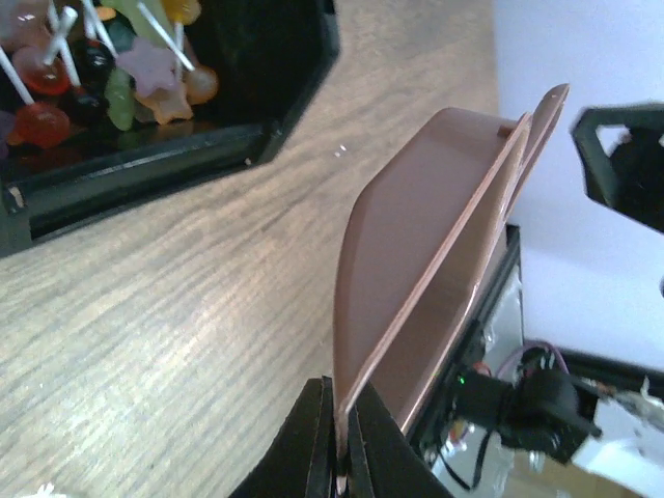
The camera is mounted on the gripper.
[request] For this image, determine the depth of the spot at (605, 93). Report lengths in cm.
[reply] 49.8cm
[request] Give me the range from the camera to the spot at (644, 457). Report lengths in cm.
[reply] 37.3cm
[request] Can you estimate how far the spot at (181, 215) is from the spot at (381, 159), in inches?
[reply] 7.1in
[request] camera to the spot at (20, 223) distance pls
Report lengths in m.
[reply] 0.107m
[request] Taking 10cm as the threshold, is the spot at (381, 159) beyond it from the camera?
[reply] yes
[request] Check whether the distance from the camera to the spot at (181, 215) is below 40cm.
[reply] yes
